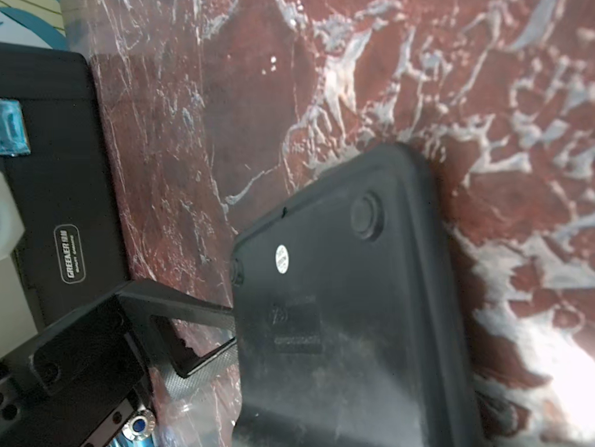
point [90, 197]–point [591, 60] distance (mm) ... 480
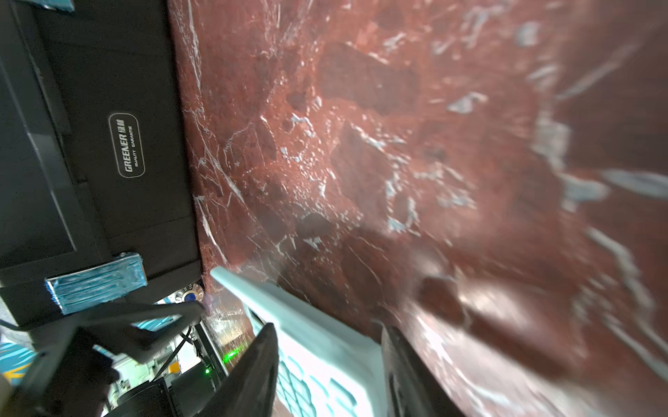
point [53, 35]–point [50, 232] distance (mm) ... 154
